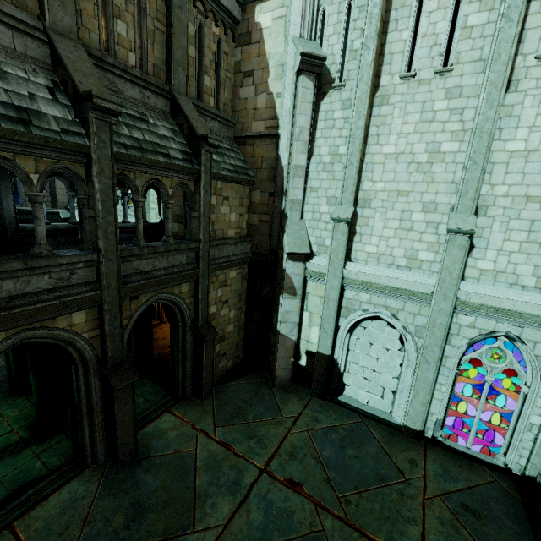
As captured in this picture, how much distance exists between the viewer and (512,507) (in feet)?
23.9

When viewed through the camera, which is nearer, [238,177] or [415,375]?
[415,375]

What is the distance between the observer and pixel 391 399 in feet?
33.1

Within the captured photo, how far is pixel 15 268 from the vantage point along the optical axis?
503 centimetres

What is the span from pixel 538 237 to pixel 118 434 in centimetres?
1238

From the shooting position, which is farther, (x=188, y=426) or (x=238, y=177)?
(x=238, y=177)

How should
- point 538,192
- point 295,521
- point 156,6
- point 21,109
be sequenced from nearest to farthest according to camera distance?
1. point 21,109
2. point 295,521
3. point 538,192
4. point 156,6

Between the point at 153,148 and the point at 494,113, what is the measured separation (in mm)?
9033

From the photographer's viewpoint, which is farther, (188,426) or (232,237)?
(232,237)

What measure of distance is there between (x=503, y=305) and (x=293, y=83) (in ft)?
31.3

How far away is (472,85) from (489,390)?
914 cm

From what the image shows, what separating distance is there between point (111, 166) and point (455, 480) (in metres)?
12.5

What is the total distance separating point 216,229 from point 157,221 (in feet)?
20.1

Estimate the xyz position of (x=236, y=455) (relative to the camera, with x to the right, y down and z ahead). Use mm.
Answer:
(-1032, 5569, 8156)

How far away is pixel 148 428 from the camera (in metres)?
8.82

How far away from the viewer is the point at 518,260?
7488 mm

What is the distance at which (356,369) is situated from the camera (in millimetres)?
10719

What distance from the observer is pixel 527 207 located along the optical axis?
7.30 m

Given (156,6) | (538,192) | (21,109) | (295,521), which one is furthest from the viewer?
(156,6)

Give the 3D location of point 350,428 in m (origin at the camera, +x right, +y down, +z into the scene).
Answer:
(2.81, 5.55, 9.52)

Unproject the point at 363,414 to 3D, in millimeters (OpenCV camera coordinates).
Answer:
(3488, 5382, 10102)

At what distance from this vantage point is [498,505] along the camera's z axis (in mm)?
7324

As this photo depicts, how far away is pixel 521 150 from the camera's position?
7.25m
